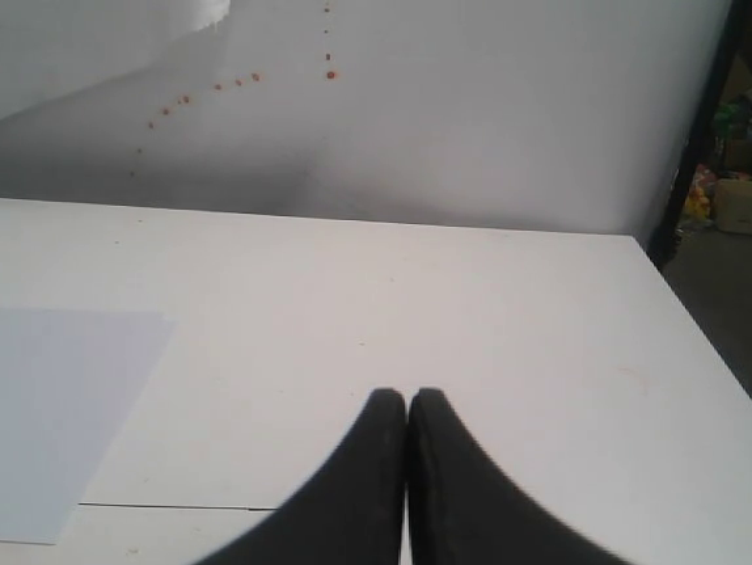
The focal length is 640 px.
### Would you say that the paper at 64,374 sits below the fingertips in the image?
no

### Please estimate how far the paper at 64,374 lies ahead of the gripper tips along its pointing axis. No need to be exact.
31 centimetres

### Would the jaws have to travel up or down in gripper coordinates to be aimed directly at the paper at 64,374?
down

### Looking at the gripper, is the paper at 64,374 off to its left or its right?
left

